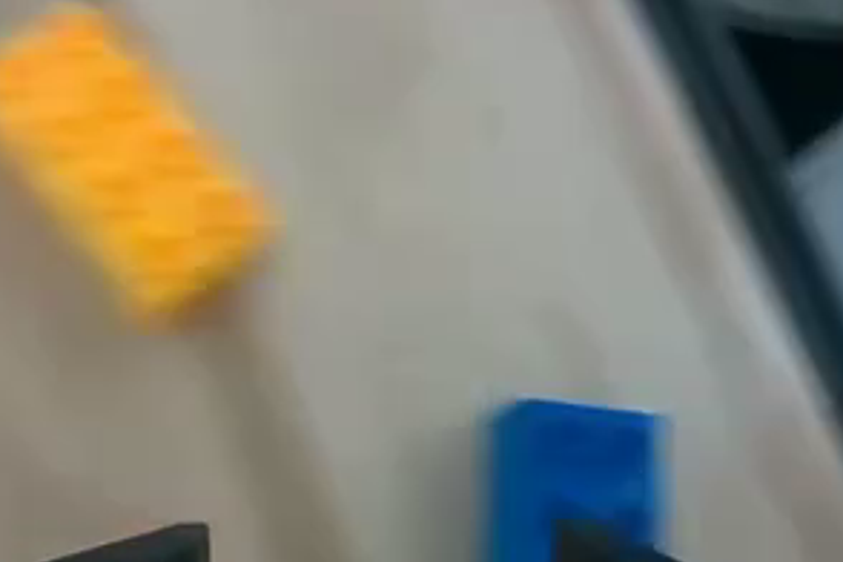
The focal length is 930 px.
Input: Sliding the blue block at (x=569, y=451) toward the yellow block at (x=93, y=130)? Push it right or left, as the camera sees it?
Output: left
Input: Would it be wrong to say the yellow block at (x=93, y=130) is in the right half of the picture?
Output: yes
